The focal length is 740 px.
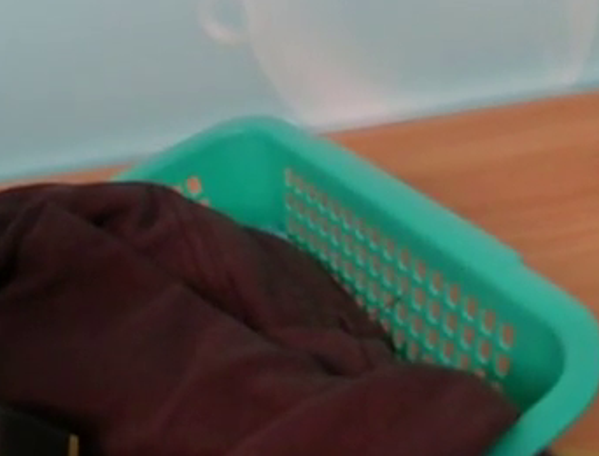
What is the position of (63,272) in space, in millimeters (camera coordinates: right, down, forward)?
(-88, 18, 269)

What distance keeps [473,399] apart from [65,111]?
542mm

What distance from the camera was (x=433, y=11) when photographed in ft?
1.800

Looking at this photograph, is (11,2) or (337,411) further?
(11,2)

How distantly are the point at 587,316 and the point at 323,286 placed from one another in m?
0.126

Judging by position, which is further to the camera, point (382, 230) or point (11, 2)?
point (11, 2)

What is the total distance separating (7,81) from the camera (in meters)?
0.639

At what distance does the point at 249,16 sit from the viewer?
0.572 metres

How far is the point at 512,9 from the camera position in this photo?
1.765ft

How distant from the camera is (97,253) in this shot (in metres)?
0.274

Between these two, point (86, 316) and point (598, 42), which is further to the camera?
point (598, 42)

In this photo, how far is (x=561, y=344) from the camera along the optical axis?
0.222 meters

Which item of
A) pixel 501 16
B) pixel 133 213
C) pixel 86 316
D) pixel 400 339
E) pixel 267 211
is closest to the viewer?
pixel 86 316

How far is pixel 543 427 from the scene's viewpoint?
0.199 meters

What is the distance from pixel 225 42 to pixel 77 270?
0.360 meters

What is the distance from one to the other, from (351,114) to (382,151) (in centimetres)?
9.0

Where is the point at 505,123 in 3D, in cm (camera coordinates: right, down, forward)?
(15.1, -7.2, 51.8)

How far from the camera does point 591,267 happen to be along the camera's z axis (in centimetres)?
38.4

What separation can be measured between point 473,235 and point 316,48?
0.342 meters

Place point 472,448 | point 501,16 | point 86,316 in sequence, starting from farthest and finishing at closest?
1. point 501,16
2. point 86,316
3. point 472,448

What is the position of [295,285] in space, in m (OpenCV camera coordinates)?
(-0.002, 0.024, 0.308)

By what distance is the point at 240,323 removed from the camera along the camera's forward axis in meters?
0.288

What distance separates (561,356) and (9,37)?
22.06 inches
